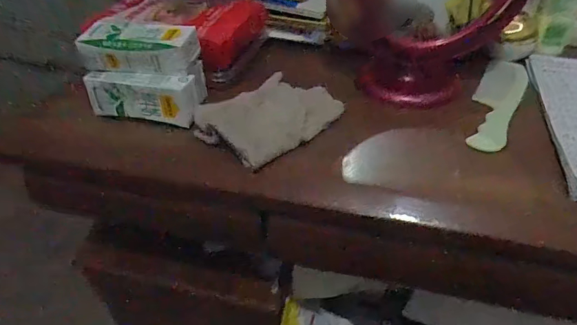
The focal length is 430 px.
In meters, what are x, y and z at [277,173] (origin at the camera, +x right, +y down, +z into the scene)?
(-0.011, 0.011, 0.429)

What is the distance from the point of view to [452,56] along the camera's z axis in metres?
0.518

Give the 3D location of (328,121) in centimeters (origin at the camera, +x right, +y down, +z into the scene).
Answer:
(4.4, -4.5, 47.4)

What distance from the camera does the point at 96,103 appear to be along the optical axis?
48.2 cm

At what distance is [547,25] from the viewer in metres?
0.570

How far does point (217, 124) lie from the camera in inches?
16.62

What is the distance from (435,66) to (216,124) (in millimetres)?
282

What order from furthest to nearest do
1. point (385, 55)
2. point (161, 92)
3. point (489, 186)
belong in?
point (385, 55) > point (161, 92) > point (489, 186)

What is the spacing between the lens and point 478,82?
53.0 cm

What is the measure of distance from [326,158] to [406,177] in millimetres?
84

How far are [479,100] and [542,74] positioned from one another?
10.7cm

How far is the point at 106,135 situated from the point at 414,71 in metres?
0.368

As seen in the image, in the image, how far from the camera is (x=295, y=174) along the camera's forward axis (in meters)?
0.434

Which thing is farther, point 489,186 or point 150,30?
point 150,30

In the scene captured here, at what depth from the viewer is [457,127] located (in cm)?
45.8

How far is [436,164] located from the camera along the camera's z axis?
0.438 metres

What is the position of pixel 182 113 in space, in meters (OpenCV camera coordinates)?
(-0.113, -0.052, 0.459)

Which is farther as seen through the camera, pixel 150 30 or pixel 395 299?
pixel 395 299

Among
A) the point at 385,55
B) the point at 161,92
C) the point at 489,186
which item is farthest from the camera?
the point at 385,55

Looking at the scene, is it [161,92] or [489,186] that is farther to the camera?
[161,92]

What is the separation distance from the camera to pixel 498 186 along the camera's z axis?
1.337 feet

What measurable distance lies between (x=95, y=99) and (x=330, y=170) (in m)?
0.274

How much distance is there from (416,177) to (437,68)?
16.6 centimetres
